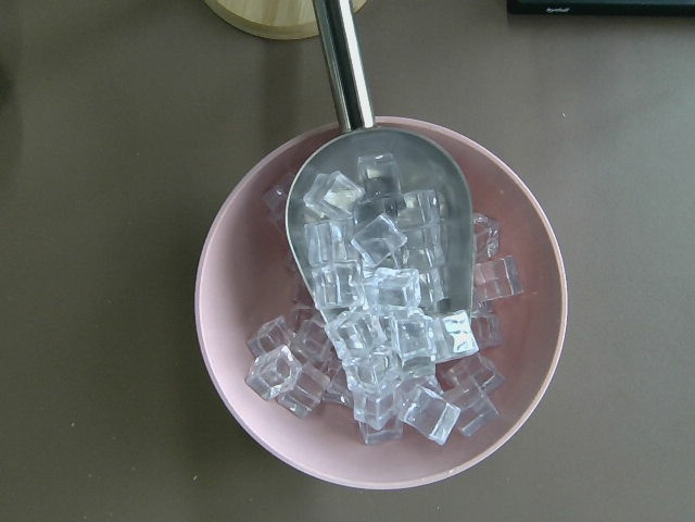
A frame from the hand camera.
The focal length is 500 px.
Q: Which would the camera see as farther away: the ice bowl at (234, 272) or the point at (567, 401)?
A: The point at (567, 401).
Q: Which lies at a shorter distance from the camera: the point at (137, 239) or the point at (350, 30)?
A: The point at (350, 30).
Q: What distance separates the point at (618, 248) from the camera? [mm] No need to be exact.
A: Approximately 362 millimetres.
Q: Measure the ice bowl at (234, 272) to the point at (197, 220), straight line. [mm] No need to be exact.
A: Approximately 87 millimetres.
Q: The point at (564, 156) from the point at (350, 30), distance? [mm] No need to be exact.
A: Approximately 202 millimetres.
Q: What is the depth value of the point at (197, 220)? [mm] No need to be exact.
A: Approximately 366 millimetres.
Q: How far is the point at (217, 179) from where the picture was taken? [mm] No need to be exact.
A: Approximately 366 millimetres.
